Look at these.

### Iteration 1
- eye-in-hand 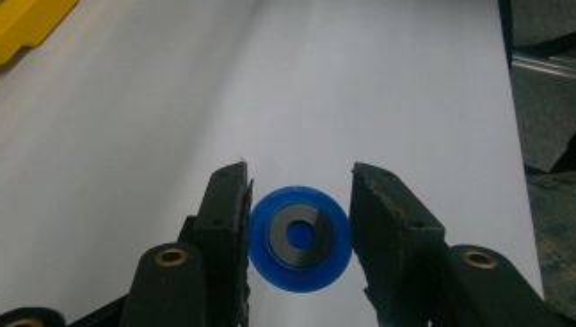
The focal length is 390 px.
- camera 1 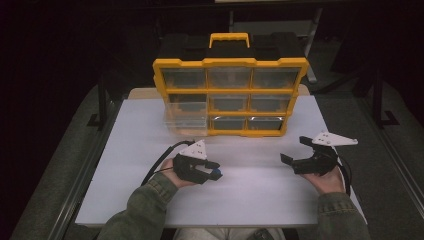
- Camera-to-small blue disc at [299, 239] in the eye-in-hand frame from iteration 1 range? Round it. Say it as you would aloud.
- nine centimetres

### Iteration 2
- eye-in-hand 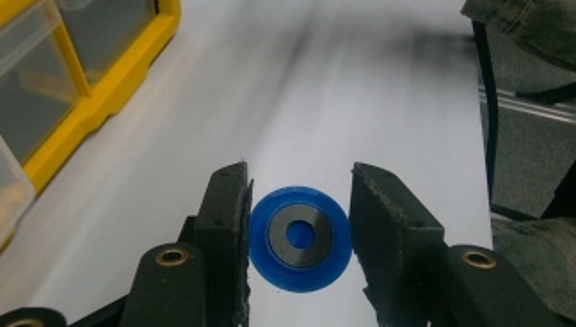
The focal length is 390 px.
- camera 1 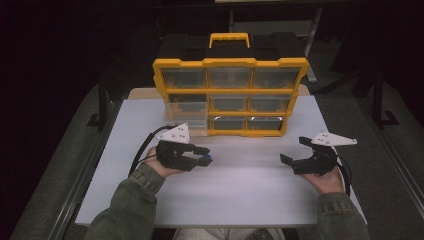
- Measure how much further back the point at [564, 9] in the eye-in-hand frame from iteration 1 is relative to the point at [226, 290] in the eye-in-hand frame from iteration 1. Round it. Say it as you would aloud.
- one hundred thirty-eight centimetres
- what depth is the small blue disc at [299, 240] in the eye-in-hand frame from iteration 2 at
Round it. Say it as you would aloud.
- nine centimetres
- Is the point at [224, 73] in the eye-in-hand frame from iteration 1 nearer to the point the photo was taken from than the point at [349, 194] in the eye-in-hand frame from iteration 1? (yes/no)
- no
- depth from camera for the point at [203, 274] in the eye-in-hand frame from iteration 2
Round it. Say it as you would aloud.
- six centimetres
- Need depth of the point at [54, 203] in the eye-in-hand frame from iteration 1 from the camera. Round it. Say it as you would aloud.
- eighteen centimetres
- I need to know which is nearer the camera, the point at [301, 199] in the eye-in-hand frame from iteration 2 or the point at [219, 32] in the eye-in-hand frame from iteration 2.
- the point at [301, 199] in the eye-in-hand frame from iteration 2
